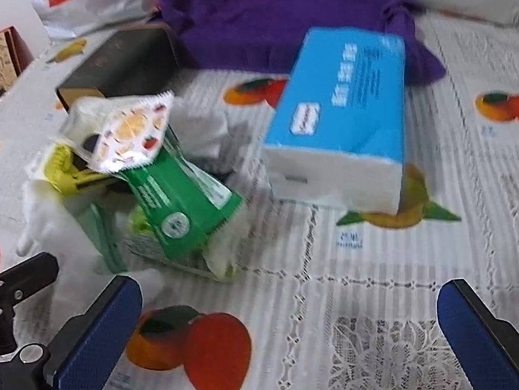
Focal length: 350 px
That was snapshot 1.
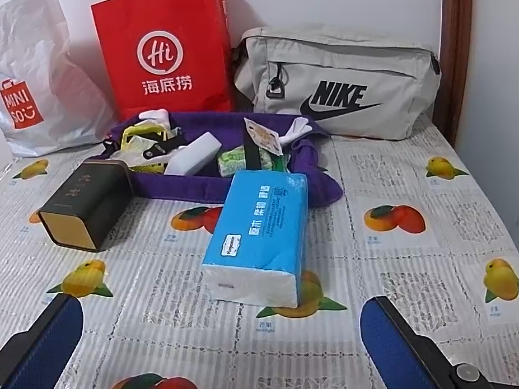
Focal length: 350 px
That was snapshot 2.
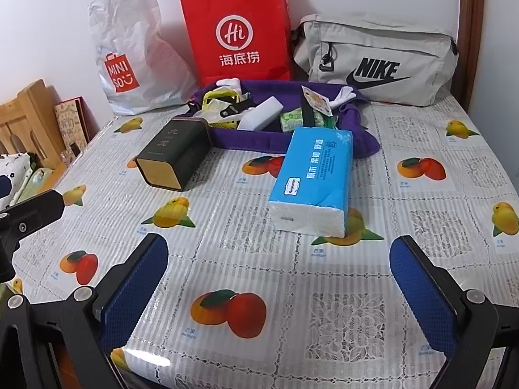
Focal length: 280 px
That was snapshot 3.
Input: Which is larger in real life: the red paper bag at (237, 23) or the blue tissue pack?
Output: red paper bag
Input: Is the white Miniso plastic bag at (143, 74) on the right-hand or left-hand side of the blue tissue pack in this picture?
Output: left
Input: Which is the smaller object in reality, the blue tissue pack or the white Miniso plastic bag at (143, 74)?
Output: blue tissue pack
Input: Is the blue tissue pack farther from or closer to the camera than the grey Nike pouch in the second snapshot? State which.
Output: closer
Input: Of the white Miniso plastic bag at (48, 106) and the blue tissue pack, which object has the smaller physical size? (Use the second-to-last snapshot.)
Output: blue tissue pack
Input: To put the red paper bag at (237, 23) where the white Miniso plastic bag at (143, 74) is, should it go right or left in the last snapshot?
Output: left
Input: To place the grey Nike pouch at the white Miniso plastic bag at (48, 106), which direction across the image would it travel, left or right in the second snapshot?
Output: left
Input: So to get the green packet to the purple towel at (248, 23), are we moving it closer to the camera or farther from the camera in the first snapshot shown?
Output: farther
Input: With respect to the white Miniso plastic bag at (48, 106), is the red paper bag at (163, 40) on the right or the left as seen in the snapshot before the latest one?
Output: right
